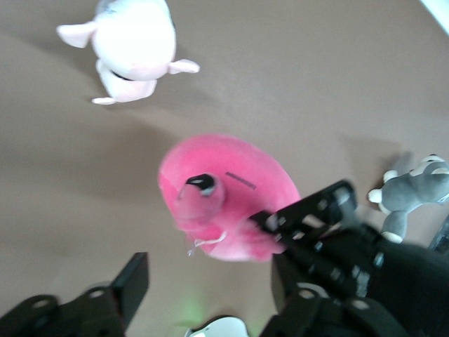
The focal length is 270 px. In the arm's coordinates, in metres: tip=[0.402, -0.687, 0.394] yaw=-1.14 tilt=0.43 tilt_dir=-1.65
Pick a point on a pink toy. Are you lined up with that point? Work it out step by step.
Pink toy: pixel (217, 179)
Where the gripper would land: (179, 217)
Error right in the picture ≈ 0.036 m
Error up in the picture ≈ 0.032 m
Picture right, in the arm's axes = (cos(yaw), sin(yaw)) = (cos(-1.14), sin(-1.14)) = (0.418, -0.909)
Picture up, in the arm's axes = (-sin(yaw), cos(yaw)) = (0.909, 0.418)
Move = error right × picture right + error up × picture up = 0.036 × (0.418, -0.909) + 0.032 × (0.909, 0.418) = (0.044, -0.019) m
New position = tip + move = (0.402, -0.687) + (0.044, -0.019) = (0.446, -0.706) m
Length of the move = √(0.044² + (-0.019)²) = 0.048 m
Lined up (within 0.02 m)? 0.048 ≥ 0.02, so no
